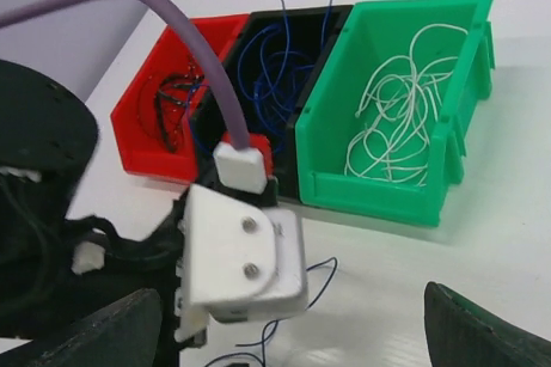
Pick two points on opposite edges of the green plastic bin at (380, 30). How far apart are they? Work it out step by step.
Real size ≈ 18.4 cm
Edge pixels: (373, 216), (413, 0)
Size in pixels = √((413 - 373)² + (216 - 0)²) = 220 px
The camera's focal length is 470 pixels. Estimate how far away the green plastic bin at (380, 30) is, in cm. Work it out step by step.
Depth = focal length × real size / size in pixels = 470 × 18.4 / 220 = 39.3 cm
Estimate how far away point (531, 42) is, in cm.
41.9
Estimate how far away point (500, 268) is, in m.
0.338
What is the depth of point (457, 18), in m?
0.375
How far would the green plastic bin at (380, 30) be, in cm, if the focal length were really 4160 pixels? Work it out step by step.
Depth = focal length × real size / size in pixels = 4160 × 18.4 / 220 = 347.9 cm
